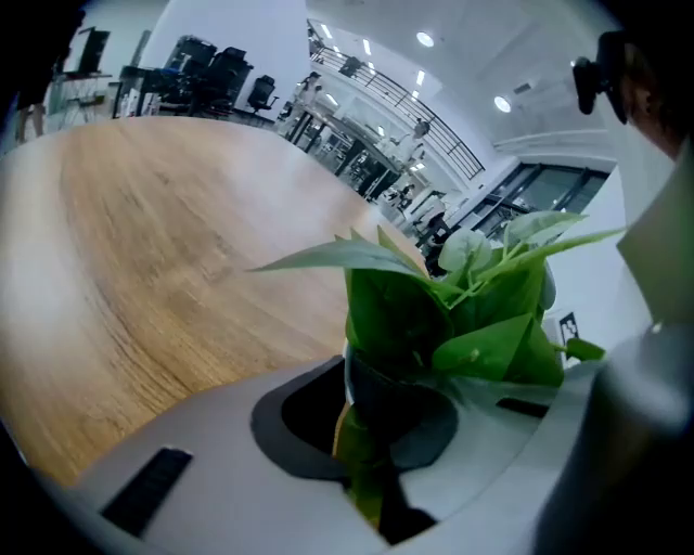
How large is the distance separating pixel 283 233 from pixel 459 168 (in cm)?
715.3

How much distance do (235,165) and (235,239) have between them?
0.229 meters

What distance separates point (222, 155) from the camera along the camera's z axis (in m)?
0.249

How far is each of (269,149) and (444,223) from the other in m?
2.501

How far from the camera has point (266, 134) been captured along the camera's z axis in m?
0.548

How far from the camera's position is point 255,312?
13.1cm

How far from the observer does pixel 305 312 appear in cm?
16.5

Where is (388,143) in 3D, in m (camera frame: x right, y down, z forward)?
(0.406, -1.296, 1.319)

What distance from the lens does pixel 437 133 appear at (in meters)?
4.135

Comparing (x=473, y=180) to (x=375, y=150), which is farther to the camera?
(x=473, y=180)

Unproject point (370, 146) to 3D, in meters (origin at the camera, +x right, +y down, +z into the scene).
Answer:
(0.180, -1.008, 1.076)

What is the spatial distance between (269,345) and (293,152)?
2.554 feet

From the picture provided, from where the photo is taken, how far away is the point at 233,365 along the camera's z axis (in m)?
0.095

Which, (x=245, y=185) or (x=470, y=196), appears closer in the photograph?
(x=245, y=185)

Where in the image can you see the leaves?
[434,315]

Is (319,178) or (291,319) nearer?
(291,319)

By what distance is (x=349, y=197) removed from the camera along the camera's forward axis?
24.15 inches

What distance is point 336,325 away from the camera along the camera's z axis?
180 mm
